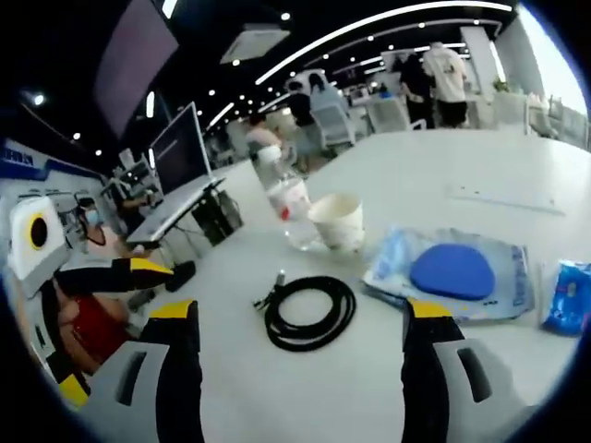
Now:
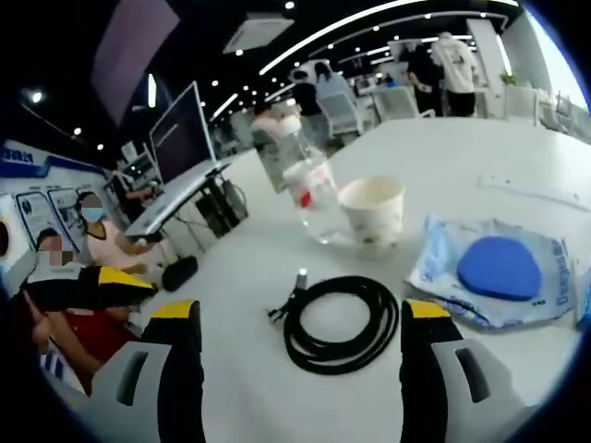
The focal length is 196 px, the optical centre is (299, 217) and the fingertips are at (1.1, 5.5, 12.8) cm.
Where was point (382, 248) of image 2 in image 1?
[344, 254]
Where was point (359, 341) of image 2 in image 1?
[323, 324]
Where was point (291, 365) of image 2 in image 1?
[270, 345]
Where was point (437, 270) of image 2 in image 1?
[390, 272]
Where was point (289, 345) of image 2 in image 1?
[269, 329]
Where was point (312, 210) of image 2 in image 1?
[290, 223]
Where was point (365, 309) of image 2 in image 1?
[328, 300]
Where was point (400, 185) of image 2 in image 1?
[358, 202]
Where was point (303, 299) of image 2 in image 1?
[281, 294]
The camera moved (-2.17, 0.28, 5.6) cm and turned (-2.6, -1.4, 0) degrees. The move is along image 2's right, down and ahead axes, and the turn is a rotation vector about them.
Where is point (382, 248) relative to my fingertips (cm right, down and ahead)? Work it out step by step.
Same point in image 1: (344, 254)
Lens distortion: too large to triangulate
Depth ≈ 19.9 cm
Right of the camera ≈ 9.1 cm
Down from the camera ≈ 3.4 cm
Offset = (right, down, depth) − fingertips = (9.1, 3.4, 19.9) − (1.1, 5.5, 12.8) = (8.0, -2.1, 7.1) cm
Between the fingers? no
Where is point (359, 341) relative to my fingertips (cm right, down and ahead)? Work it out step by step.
Same point in image 1: (323, 324)
Lens distortion: too large to triangulate
Depth ≈ 13.6 cm
Right of the camera ≈ 5.1 cm
Down from the camera ≈ 10.4 cm
Offset = (right, down, depth) − fingertips = (5.1, 10.4, 13.6) − (1.1, 5.5, 12.8) = (4.0, 4.9, 0.8) cm
Between the fingers? no
